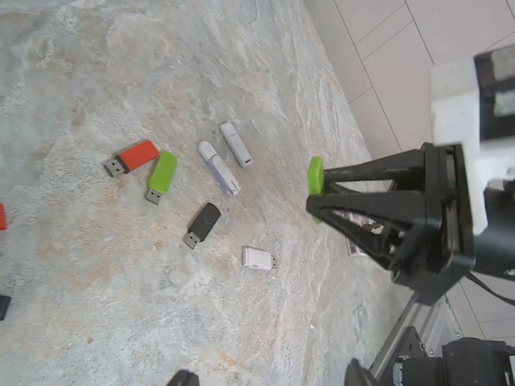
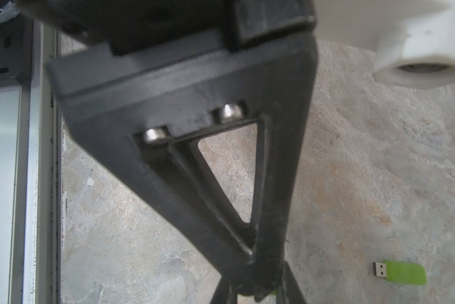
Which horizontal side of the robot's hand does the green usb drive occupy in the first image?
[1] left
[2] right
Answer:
1
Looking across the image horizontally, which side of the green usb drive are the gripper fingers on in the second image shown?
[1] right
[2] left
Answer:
2
